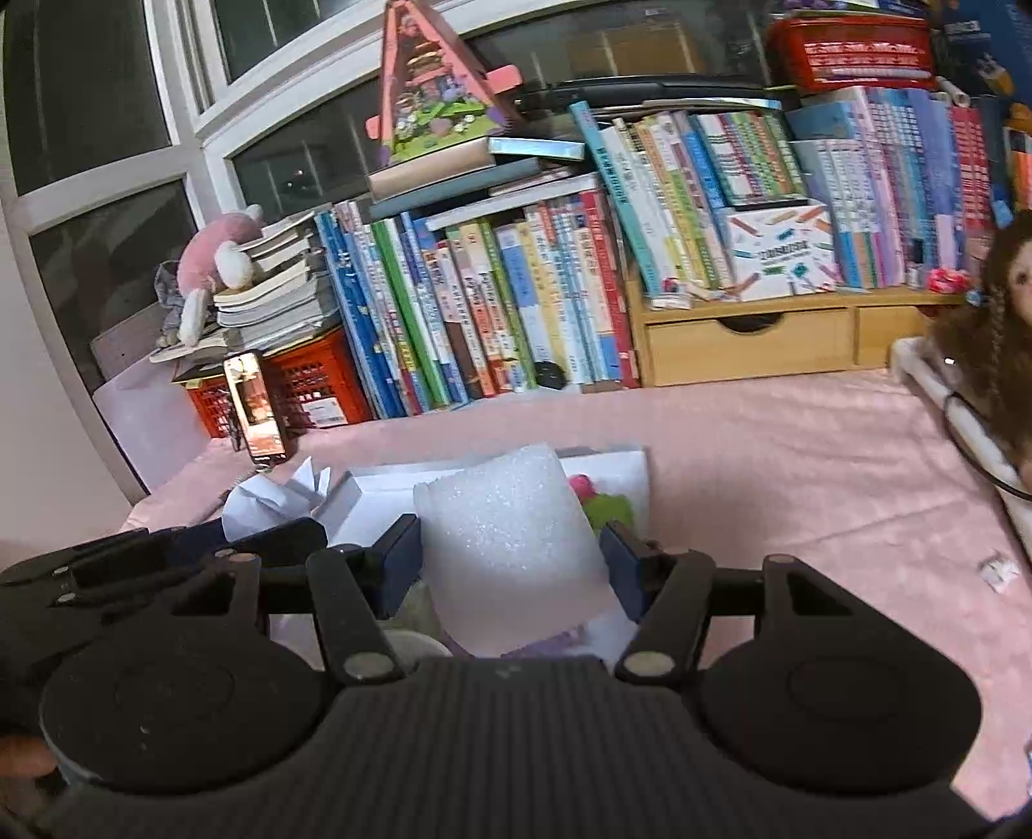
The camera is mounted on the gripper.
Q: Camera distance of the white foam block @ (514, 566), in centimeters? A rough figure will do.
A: about 13 cm
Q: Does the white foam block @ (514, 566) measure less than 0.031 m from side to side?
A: no
